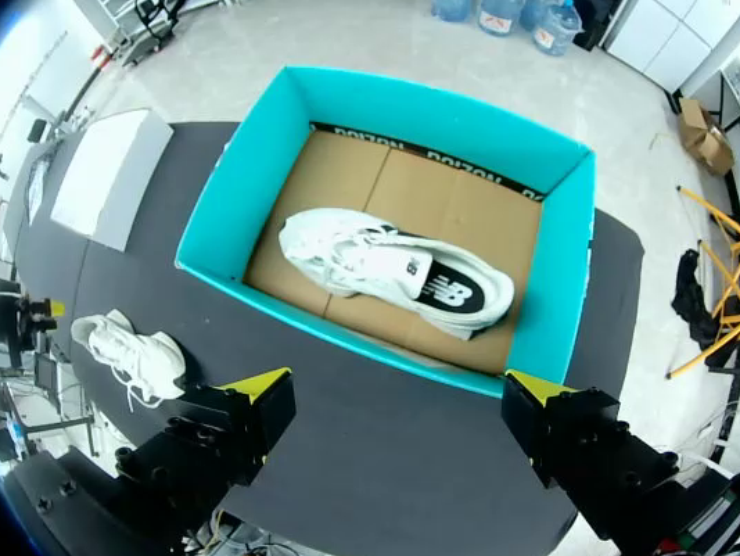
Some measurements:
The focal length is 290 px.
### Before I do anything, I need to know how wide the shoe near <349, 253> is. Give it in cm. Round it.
Somewhere near 7 centimeters.

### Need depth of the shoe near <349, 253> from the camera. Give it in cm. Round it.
Somewhere near 30 centimeters.

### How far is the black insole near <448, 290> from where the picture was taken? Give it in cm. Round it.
Approximately 34 centimeters.

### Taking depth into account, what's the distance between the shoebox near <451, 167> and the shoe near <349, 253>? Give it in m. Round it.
Close to 0.22 meters.

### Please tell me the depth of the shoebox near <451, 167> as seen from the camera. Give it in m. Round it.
It's about 0.42 meters away.

